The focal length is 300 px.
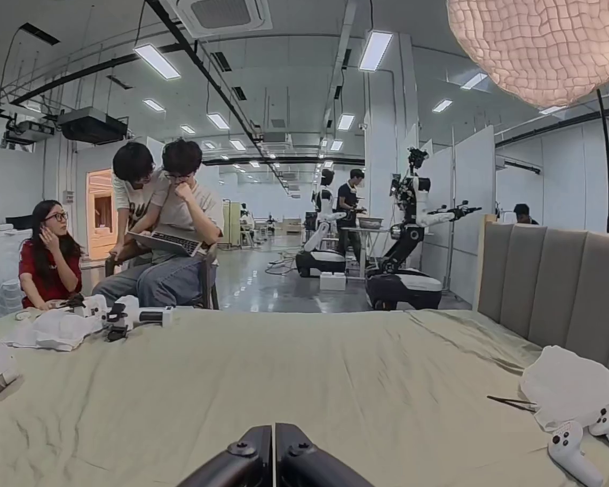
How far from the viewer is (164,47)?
3851 millimetres

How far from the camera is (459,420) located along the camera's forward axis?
422mm

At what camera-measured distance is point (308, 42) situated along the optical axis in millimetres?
5729

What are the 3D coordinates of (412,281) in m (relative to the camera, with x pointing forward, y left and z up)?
(2.589, -0.962, -0.317)

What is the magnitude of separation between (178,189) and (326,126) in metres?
6.518

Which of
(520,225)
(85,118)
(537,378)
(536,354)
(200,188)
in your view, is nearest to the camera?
(537,378)

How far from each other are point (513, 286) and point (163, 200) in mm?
1708

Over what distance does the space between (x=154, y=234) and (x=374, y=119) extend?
555.0 centimetres

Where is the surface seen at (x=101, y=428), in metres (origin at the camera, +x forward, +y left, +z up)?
(0.350, 0.330, -0.287)

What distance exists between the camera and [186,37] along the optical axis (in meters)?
3.961

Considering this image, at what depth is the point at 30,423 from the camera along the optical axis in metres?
0.307

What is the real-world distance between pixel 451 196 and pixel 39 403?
151.23 inches

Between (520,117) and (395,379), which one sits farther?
(520,117)

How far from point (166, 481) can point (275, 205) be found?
7.317 m

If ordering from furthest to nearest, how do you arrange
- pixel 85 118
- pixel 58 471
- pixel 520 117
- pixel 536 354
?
pixel 520 117
pixel 85 118
pixel 536 354
pixel 58 471

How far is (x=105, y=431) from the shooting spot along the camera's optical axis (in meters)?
0.345

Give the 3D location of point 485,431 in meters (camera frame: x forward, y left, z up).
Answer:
(0.382, -0.315, -0.296)

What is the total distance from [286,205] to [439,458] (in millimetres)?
7272

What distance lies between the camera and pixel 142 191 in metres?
1.611

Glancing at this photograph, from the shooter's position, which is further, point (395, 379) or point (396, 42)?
point (396, 42)

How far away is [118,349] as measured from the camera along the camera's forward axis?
0.659 m

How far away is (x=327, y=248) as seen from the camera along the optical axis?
4529 millimetres

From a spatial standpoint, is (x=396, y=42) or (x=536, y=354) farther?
(x=396, y=42)
